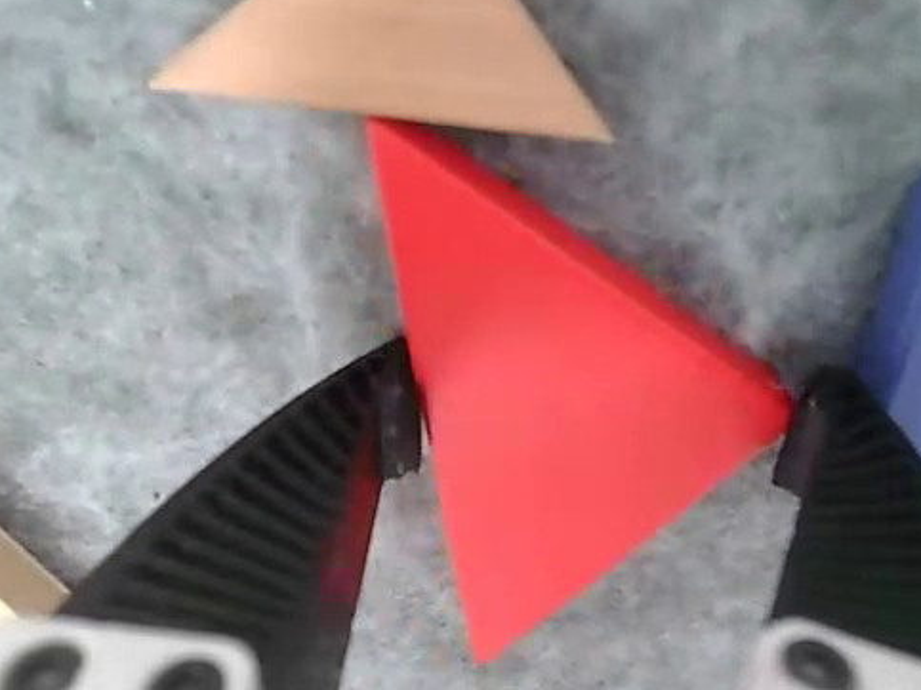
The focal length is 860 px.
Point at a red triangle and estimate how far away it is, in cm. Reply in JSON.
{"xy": [590, 408], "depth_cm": 10.9}
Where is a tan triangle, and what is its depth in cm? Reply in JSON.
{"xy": [393, 18], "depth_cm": 8.5}
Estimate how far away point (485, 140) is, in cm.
9.9
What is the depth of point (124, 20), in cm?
9.4
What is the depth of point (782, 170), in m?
0.101
